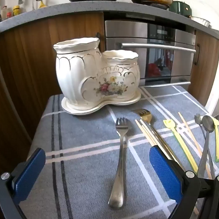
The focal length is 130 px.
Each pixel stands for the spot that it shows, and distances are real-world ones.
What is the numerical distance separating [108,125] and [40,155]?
0.553ft

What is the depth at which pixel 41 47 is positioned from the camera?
0.404 meters

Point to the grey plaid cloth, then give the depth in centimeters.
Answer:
(76,183), 15.2 centimeters

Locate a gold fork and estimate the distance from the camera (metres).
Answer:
(145, 114), 0.249 metres

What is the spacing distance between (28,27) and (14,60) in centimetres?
14.7

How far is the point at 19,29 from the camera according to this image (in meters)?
0.328

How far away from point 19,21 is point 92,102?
0.415 meters

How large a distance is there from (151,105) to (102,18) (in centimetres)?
38.6

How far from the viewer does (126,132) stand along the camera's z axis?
22.5 centimetres

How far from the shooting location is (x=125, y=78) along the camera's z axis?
237mm

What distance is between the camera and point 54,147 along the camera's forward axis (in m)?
0.202

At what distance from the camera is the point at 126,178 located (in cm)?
15.9

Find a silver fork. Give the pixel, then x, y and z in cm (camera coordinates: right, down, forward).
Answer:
[121, 160], at (1.9, 7.6, 18.3)

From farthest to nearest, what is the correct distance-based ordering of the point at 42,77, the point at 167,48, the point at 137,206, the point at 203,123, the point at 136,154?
the point at 167,48 → the point at 42,77 → the point at 203,123 → the point at 136,154 → the point at 137,206

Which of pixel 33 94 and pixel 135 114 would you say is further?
pixel 33 94

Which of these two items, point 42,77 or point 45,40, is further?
point 42,77

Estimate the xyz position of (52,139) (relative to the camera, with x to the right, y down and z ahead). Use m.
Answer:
(-0.106, 0.056, 0.215)

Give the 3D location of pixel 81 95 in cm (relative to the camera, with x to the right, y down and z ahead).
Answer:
(-5.0, -2.5, 22.7)

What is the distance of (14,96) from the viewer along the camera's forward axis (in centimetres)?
46.8

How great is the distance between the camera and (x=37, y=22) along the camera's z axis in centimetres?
34.1

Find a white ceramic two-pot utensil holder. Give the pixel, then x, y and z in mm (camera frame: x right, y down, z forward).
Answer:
(97,74), at (-20, -60, 217)
